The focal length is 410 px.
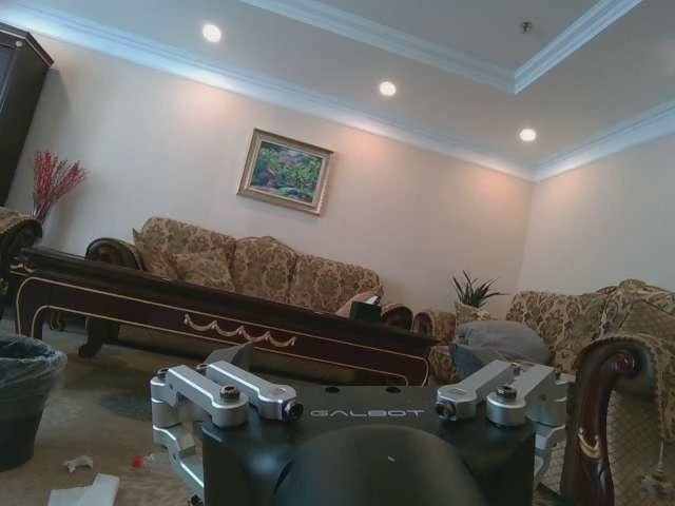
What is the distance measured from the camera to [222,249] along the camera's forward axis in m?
3.522

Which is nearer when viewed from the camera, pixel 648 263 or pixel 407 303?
pixel 648 263

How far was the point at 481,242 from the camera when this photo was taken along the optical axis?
4407 millimetres

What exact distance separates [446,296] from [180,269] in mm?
2602

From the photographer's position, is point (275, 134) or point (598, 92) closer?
point (598, 92)

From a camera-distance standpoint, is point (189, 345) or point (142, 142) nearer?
point (189, 345)

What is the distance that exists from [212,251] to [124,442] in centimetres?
228.6

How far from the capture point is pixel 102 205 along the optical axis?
3649 millimetres

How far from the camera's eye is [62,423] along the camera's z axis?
4.325 ft

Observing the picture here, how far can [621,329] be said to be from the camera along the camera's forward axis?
1.594 meters

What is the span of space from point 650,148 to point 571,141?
803 millimetres

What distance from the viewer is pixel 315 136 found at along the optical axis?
4130 mm

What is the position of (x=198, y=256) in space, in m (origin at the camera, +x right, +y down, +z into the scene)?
(-1.096, 0.003, 3.326)

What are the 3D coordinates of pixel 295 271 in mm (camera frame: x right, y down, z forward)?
(-344, 135, 3679)

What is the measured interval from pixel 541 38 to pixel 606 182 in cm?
147.6

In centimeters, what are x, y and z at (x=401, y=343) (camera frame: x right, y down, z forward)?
(30.0, 39.1, 185.9)

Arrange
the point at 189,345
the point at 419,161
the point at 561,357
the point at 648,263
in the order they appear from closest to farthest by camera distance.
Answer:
the point at 561,357, the point at 189,345, the point at 648,263, the point at 419,161

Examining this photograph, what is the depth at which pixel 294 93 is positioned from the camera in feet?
13.442

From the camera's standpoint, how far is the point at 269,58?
3703 millimetres

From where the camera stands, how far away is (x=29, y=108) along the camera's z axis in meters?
3.470

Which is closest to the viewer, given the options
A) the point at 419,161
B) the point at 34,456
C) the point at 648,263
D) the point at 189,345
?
the point at 34,456

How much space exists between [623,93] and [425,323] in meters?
2.348

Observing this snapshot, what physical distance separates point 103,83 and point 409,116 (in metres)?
2.927
